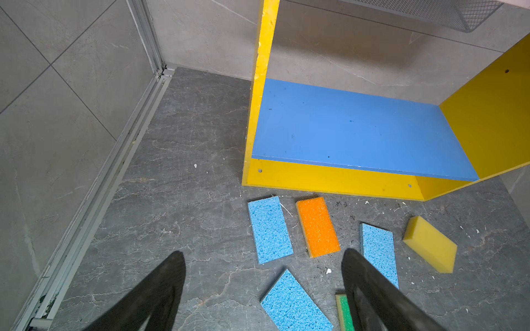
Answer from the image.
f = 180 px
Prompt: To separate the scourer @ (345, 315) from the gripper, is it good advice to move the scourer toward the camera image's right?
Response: yes

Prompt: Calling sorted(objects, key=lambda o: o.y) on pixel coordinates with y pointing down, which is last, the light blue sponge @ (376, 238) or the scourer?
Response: the scourer

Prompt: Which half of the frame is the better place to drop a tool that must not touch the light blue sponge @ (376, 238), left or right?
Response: left

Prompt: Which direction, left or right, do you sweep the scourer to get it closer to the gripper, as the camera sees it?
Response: left

